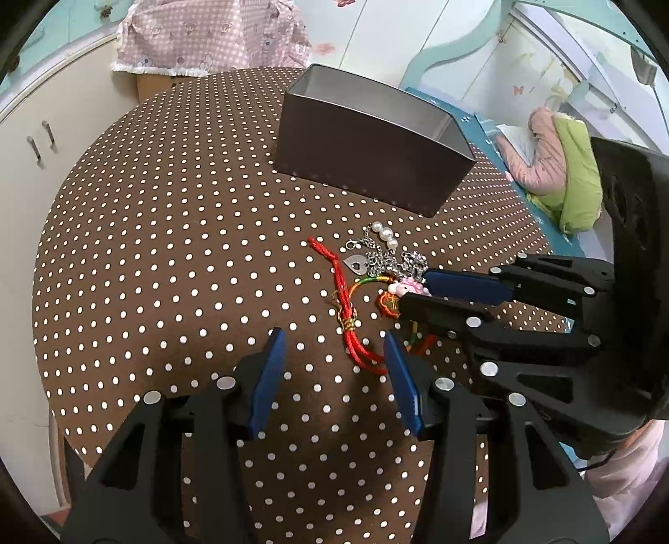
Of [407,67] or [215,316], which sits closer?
[215,316]

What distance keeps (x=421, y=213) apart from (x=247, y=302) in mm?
157

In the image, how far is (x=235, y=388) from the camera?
72 mm

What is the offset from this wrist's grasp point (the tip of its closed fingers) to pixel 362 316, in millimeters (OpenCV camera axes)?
(17, -7, 18)

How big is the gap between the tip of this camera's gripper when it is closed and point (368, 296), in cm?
3.8

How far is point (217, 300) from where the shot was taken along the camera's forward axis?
0.425 ft

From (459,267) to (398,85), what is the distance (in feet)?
5.152

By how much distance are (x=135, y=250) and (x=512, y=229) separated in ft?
1.187

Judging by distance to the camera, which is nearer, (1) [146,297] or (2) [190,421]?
(2) [190,421]

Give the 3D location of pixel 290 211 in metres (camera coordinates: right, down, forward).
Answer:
(-0.031, -0.040, 0.174)

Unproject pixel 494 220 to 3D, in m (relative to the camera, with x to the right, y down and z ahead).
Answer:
(0.180, -0.055, 0.245)

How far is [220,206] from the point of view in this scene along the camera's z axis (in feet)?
0.526

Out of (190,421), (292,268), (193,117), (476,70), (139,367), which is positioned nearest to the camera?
(190,421)

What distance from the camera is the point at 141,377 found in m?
0.096

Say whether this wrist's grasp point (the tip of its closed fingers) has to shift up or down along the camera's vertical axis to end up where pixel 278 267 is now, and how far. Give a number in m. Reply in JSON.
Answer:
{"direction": "up", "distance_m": 0.036}

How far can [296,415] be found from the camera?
11.1 centimetres

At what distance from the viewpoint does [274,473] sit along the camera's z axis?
3.64 inches

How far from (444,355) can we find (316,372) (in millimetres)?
84

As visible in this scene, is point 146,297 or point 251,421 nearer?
point 251,421

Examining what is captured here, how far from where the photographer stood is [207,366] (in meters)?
0.111

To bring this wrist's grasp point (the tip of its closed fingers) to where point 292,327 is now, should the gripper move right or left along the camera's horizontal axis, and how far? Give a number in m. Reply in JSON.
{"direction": "left", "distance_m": 0.023}

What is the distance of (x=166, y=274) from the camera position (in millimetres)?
127

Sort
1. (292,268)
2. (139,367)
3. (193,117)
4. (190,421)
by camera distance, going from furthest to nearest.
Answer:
(193,117)
(292,268)
(139,367)
(190,421)

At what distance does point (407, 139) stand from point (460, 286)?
101 mm

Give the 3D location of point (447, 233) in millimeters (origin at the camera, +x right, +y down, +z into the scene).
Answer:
(99, -31, 208)

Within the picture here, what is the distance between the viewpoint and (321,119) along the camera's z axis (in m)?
0.148

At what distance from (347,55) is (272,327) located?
62.92 inches
